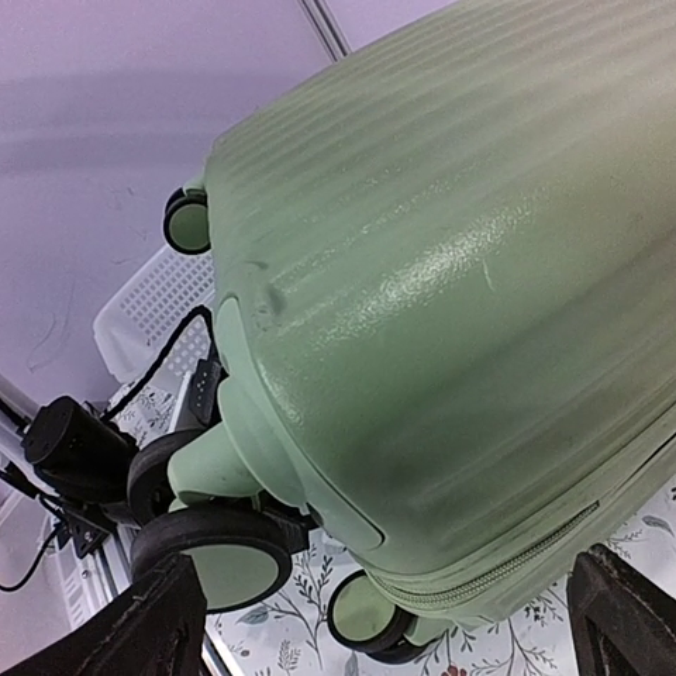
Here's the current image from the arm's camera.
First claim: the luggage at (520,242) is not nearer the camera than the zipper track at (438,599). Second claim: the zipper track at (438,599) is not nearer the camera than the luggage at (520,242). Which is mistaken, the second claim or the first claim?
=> the first claim
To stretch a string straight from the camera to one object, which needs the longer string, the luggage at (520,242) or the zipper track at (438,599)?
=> the zipper track
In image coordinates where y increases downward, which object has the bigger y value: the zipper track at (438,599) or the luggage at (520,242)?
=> the zipper track
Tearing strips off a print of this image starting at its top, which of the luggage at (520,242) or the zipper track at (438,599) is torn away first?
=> the luggage
